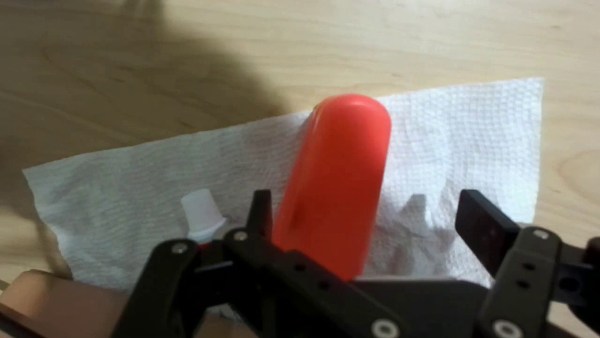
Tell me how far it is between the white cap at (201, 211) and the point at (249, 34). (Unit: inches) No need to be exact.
4 in
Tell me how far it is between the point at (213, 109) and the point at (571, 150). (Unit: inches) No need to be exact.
8 in
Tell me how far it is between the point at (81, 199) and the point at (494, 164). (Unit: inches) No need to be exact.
9 in
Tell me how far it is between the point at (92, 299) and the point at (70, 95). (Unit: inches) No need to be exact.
5 in
